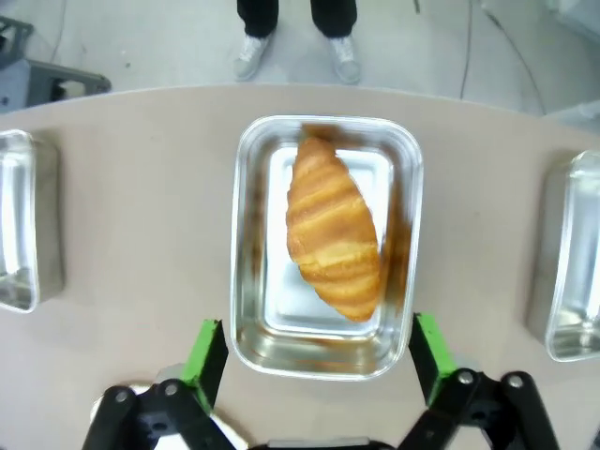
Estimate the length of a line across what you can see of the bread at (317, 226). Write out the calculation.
Real size ≈ 6.2 cm
Endpoints: (287, 232), (371, 218)
Size in the image = √((371 - 287)² + (232 - 218)²) = 85 px
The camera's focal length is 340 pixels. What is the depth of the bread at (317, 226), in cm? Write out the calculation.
Depth = focal length · real size / size in the image = 340 · 6.2 / 85 = 24.8 cm
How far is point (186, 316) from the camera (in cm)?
30.0
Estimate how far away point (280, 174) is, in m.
0.271
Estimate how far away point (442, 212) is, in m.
0.272
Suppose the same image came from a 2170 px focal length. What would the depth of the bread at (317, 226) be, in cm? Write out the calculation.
Depth = focal length · real size / size in the image = 2170 · 6.2 / 85 = 158.3 cm
